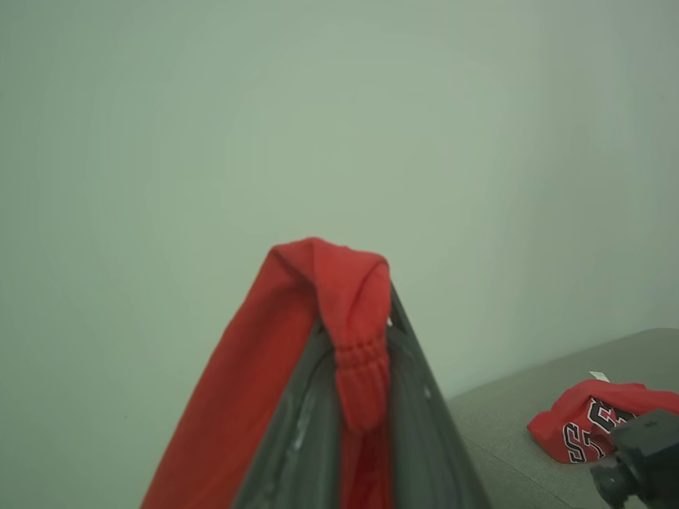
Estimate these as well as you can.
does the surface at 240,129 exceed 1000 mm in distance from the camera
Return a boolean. false
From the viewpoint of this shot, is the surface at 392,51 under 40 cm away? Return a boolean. false
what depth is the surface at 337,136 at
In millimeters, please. The distance from the camera to the surface at 337,136 is 603 mm.
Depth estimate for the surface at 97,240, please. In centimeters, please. The z-distance from the camera to the surface at 97,240 is 48.3 cm.
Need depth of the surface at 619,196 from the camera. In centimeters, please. Measured from the camera, the surface at 619,196 is 95.8 cm away.
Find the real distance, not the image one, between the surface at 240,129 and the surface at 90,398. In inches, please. The segment joining the surface at 240,129 and the surface at 90,398 has a length of 17.8 in.
